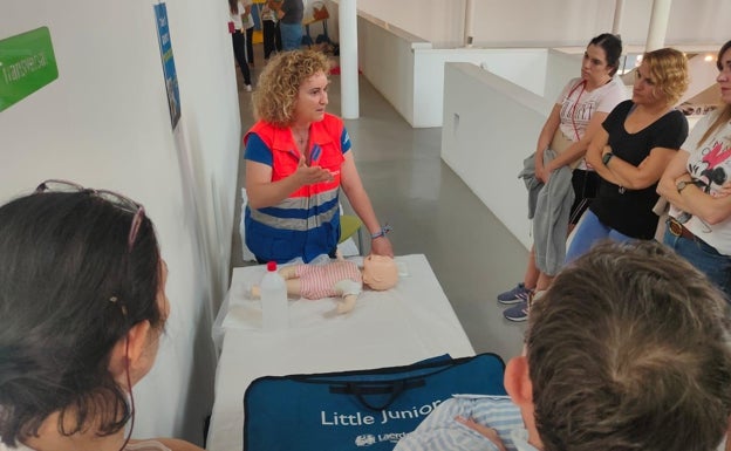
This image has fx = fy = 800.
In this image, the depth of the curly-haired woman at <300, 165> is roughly 3.13 meters.
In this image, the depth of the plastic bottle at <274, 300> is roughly 2.79 meters.
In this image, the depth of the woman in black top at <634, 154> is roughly 3.25 meters.
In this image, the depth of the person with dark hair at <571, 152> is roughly 3.65 meters.
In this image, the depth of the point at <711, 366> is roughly 1.67 meters.
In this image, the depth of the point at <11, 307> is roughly 1.62 meters.
